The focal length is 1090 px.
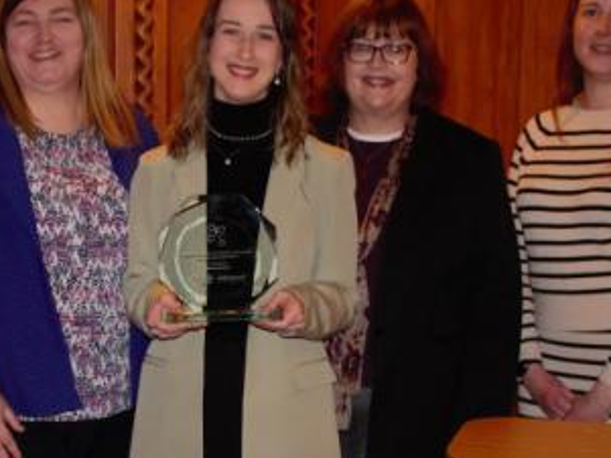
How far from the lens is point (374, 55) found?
2057 mm

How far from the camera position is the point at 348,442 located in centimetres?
212

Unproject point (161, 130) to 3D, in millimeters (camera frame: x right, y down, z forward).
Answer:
(-360, -245, 2706)

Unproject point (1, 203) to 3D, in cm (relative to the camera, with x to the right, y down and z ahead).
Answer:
(-53, -5, 187)

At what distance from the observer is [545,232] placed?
7.60 feet

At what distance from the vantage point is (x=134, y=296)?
6.08 ft

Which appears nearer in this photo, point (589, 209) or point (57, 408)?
point (57, 408)

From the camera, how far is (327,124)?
2177mm

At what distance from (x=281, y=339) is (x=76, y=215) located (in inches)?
16.9

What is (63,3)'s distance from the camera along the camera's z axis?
195cm

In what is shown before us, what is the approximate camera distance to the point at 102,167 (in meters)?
1.98

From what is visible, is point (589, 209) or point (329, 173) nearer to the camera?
point (329, 173)

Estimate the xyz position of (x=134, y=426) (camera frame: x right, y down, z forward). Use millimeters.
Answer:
(-299, 346, 1889)

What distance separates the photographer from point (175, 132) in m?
1.89

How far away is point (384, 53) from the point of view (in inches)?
81.0

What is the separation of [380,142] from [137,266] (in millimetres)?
559

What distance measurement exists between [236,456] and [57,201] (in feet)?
1.79

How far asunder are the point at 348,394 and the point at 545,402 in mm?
488

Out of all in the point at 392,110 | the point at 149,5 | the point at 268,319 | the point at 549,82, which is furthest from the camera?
the point at 549,82

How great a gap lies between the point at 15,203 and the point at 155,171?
25 centimetres

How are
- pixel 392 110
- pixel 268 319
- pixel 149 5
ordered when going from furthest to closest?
pixel 149 5, pixel 392 110, pixel 268 319

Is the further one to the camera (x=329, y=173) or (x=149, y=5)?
(x=149, y=5)

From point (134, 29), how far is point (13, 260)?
3.29ft
